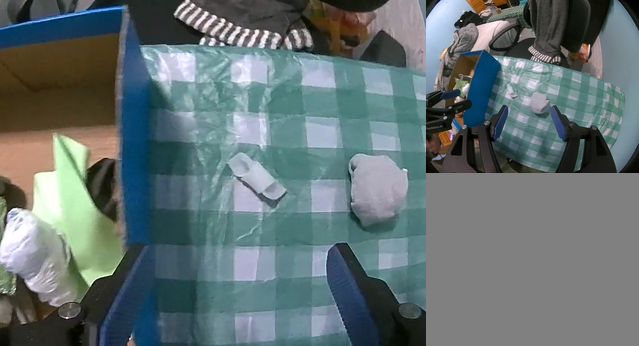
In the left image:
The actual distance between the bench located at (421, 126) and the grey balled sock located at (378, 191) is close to 4.9 inches.
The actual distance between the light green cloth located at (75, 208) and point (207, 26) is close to 17.2 inches.
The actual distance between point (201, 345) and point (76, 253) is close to 5.3 inches.
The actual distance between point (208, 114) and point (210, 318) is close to 7.2 inches.
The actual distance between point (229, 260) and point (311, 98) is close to 6.7 inches.
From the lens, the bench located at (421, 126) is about 11.5 inches away.
